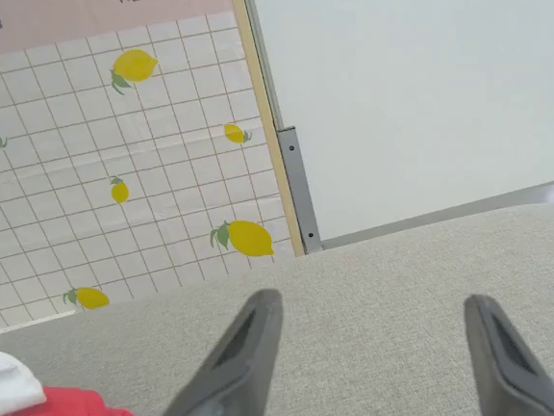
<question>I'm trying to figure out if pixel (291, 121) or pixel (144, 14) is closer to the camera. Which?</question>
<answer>Pixel (144, 14).</answer>
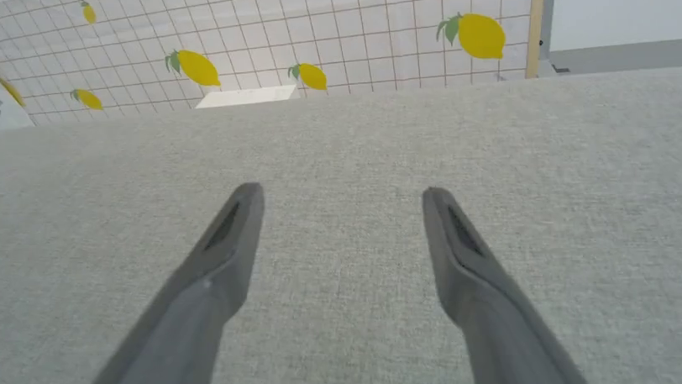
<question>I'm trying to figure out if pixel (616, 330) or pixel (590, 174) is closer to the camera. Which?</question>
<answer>Pixel (616, 330).</answer>
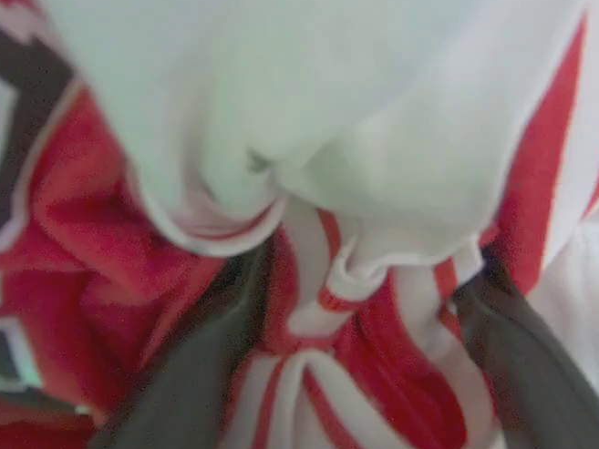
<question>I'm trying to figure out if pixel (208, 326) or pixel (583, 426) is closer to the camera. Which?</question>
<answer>Pixel (583, 426).</answer>
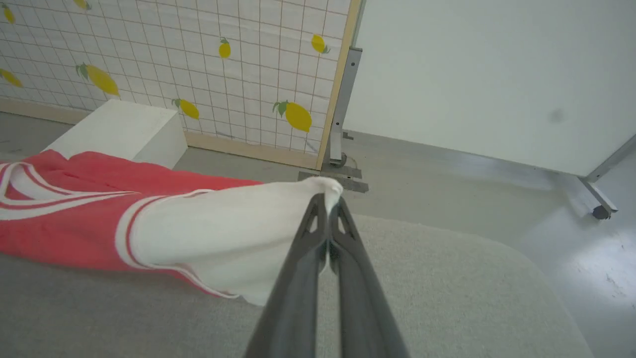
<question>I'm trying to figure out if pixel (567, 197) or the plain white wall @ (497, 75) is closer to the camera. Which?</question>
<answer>The plain white wall @ (497, 75).</answer>
